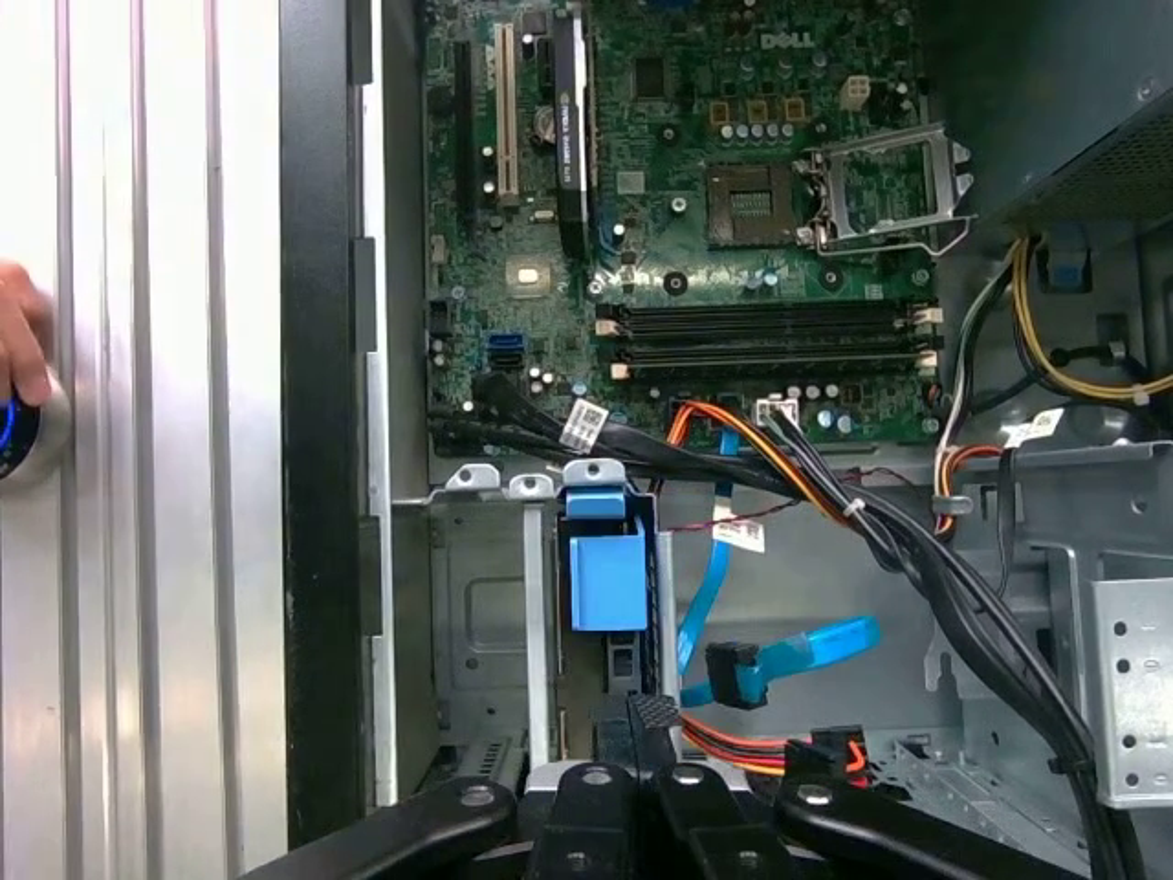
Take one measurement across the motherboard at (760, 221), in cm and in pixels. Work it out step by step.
Physical size ~ 24.4 cm
Edge pixels: (429, 221), (955, 221)
Apparent size = 955 - 429 = 526 px
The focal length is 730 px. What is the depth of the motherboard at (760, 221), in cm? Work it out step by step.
Depth = focal length * physical size / apparent size = 730 * 24.4 / 526 = 33.9 cm
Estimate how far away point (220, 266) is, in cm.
37.6
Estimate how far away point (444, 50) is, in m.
0.360
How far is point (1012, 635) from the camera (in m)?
0.247
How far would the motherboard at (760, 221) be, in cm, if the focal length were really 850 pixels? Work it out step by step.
Depth = focal length * physical size / apparent size = 850 * 24.4 / 526 = 39.4 cm
